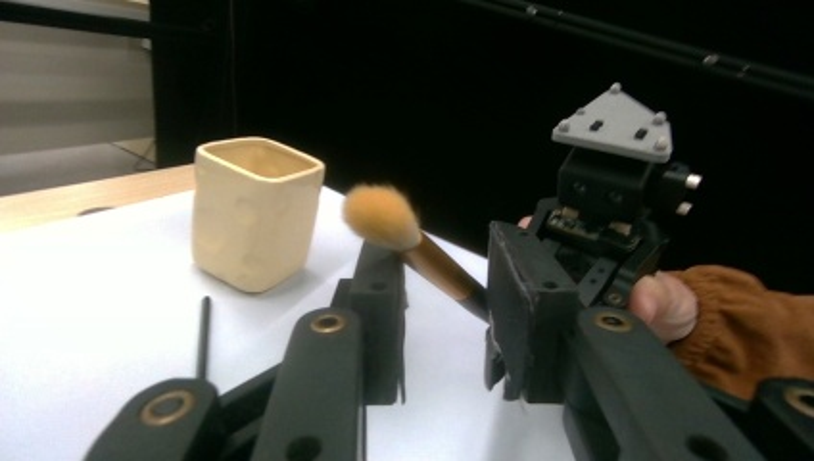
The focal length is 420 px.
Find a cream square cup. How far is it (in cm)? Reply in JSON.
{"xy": [254, 210], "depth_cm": 31.6}
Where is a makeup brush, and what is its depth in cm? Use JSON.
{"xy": [413, 239], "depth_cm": 9.3}
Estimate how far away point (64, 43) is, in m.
1.241
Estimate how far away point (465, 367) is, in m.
0.353
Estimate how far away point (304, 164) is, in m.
0.375
